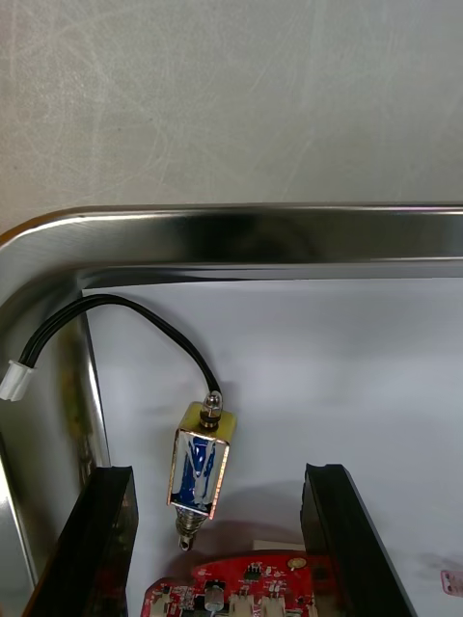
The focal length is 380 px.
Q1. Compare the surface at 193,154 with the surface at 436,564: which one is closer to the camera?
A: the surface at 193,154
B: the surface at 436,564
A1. A

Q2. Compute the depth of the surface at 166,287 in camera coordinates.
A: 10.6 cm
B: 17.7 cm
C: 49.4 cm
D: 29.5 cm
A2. A

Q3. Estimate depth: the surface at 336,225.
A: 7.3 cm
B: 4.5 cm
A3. A

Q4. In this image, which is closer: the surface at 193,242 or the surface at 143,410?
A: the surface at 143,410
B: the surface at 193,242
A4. B

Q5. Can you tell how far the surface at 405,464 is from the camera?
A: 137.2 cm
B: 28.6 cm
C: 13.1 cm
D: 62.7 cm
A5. C

